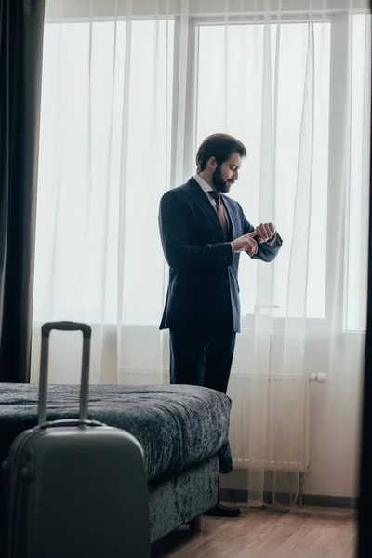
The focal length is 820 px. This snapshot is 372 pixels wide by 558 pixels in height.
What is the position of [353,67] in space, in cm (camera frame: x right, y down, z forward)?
(77, -97, 378)

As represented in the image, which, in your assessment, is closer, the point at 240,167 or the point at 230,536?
the point at 230,536

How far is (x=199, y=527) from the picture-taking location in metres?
3.04

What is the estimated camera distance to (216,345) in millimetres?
3334

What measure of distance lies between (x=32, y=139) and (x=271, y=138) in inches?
45.1

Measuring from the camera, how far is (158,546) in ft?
9.25

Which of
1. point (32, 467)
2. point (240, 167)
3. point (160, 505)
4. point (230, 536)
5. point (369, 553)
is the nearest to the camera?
point (369, 553)

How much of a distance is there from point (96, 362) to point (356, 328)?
122 centimetres

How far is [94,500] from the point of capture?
64.7 inches

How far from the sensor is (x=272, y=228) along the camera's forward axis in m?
3.31

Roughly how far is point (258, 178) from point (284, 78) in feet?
1.57

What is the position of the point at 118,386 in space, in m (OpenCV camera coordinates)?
(-0.24, 0.38, 2.93)

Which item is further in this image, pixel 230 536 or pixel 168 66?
pixel 168 66

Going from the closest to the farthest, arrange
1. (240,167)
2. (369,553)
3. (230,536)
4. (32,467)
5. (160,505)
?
(369,553), (32,467), (160,505), (230,536), (240,167)

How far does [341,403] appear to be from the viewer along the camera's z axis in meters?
3.74

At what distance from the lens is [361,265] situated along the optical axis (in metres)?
3.72

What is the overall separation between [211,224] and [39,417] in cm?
177

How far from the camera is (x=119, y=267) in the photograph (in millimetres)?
3859

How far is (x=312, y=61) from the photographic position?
3756mm

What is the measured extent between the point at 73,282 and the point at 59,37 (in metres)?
1.19

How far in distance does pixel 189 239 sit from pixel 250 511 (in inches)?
47.4

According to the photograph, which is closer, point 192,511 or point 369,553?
point 369,553

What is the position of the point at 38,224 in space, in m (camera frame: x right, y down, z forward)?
(-0.72, -0.27, 4.02)
